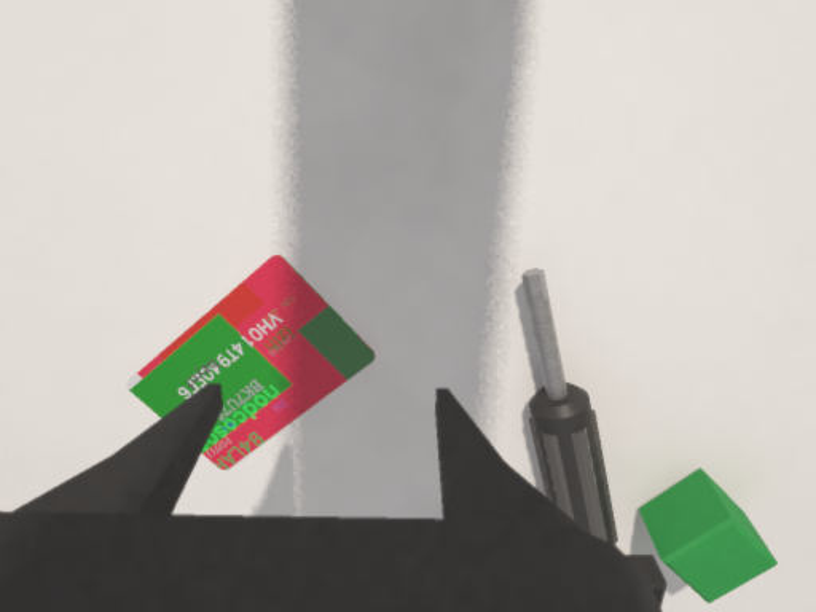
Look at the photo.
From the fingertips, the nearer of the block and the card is the card.
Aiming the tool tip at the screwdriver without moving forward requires 7.4 cm right and 4.4 cm down.
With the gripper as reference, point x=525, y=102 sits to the right.
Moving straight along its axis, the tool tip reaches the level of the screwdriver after 5.3 cm.
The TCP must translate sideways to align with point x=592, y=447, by 8.5 cm right.
